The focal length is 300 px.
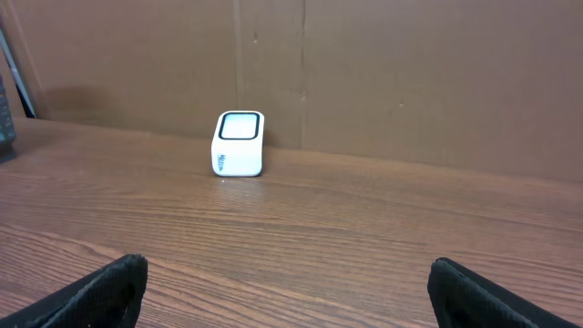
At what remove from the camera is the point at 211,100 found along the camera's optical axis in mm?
680

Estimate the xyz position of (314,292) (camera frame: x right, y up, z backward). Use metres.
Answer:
(0.027, -0.135, -0.307)

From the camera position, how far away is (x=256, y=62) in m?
0.610

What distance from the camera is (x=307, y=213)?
436mm

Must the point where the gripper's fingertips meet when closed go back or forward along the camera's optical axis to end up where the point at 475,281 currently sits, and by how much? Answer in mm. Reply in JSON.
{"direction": "back", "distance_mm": 21}

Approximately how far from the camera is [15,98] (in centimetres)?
88.5

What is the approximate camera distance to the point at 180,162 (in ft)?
1.942

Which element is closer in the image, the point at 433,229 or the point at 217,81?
the point at 433,229

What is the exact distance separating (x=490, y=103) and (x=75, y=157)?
813 millimetres

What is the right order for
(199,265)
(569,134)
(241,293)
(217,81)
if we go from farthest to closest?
1. (217,81)
2. (569,134)
3. (199,265)
4. (241,293)

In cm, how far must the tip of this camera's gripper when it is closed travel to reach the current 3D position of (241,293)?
23.8

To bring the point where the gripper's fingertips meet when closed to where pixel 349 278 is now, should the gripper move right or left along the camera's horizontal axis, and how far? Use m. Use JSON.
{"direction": "right", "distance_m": 0.067}

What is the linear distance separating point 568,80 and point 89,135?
3.230 ft

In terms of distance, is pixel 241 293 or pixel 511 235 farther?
pixel 511 235

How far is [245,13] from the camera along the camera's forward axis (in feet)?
1.893

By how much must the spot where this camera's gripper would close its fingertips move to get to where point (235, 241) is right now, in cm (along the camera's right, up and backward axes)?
(-6.8, -6.6, -28.4)

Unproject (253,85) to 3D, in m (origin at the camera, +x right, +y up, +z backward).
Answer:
(-0.075, 0.167, -0.633)

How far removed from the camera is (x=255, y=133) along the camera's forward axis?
54.0 centimetres

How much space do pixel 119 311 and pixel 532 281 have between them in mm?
405

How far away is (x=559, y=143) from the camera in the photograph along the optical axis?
51.1 cm

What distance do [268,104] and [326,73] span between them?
0.467ft

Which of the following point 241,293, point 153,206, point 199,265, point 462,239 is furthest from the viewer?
point 153,206

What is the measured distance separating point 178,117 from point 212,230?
42.4 centimetres

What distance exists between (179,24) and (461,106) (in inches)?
23.10

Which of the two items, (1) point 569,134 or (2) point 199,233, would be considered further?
(1) point 569,134

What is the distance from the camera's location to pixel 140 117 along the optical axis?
2.514 ft

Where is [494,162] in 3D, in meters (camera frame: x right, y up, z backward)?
(0.389, 0.001, -0.555)
